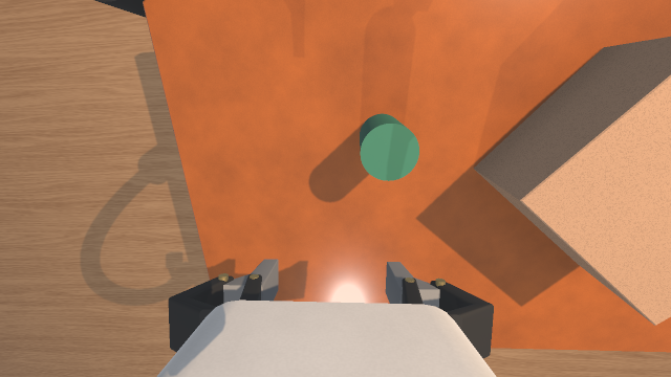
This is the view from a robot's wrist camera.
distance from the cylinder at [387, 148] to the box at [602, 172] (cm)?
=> Approx. 13.6 cm
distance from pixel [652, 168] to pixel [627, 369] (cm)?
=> Approx. 190.6 cm
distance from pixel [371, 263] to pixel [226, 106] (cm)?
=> Approx. 21.9 cm
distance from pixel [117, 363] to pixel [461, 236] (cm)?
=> Approx. 213.1 cm
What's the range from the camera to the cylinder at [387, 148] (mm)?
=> Approx. 192 mm
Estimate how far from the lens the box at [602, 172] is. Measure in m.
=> Approx. 0.179 m
